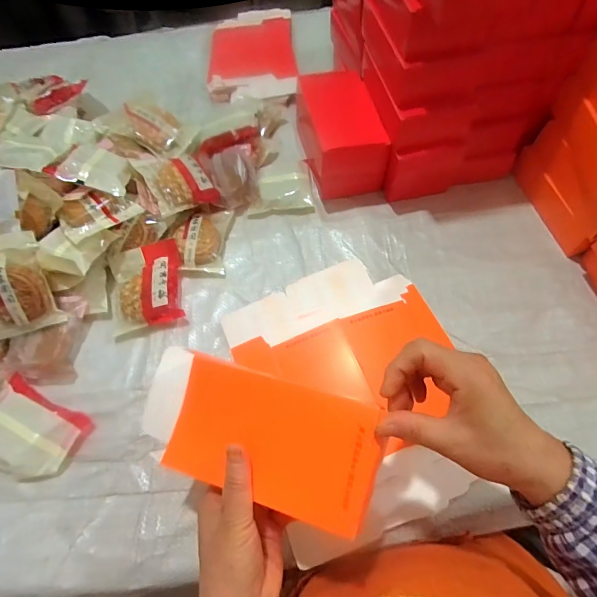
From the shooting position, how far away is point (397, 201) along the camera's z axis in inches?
22.88

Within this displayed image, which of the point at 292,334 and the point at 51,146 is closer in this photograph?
the point at 292,334

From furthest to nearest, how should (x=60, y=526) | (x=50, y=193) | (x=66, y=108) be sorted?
1. (x=66, y=108)
2. (x=50, y=193)
3. (x=60, y=526)

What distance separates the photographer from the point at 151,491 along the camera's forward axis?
0.430 meters

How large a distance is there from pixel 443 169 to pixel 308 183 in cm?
19.3

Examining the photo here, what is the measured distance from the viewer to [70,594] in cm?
38.5

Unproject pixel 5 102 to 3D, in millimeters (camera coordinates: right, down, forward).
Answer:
(-468, -313, 623)

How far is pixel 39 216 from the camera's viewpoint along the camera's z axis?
1.682 ft

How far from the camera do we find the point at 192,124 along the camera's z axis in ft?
2.030

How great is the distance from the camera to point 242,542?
27.7 cm

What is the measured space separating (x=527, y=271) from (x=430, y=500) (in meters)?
0.328

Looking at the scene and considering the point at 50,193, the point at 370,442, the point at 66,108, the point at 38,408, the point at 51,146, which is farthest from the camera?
the point at 66,108

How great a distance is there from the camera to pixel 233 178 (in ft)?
1.855

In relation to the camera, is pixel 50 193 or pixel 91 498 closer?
pixel 91 498

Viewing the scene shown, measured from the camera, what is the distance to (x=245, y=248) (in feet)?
1.863

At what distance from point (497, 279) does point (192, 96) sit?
0.611 meters

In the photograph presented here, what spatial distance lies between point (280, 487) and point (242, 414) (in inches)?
2.50

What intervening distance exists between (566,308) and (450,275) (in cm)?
14.9

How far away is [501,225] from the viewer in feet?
1.828

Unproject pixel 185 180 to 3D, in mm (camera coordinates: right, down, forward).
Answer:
(-158, -165, 543)

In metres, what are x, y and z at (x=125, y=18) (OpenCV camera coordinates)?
(-0.654, -1.057, 1.466)

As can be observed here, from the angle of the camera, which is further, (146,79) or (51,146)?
(146,79)

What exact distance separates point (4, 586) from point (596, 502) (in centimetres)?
52.0
